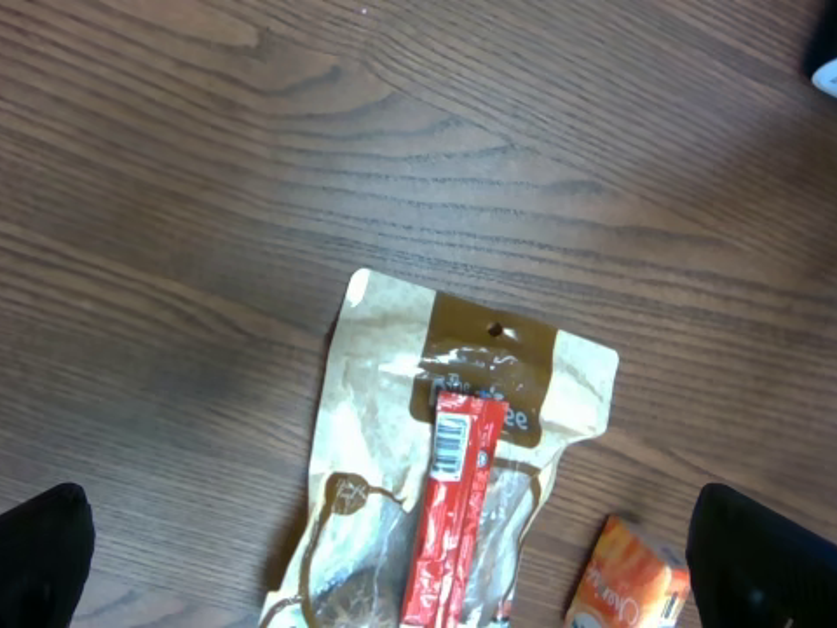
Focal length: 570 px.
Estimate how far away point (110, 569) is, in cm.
28.7
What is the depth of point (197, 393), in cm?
27.9
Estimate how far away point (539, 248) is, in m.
0.29
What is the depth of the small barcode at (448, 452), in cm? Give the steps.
True size ~ 3.3 cm
Opposite edges: (446, 481), (453, 413)
Size in pixels = sqrt((453 - 446)**2 + (481 - 413)**2) = 68 px
Depth = focal length * true size / size in pixels = 570 * 3.3 / 68 = 27.7 cm
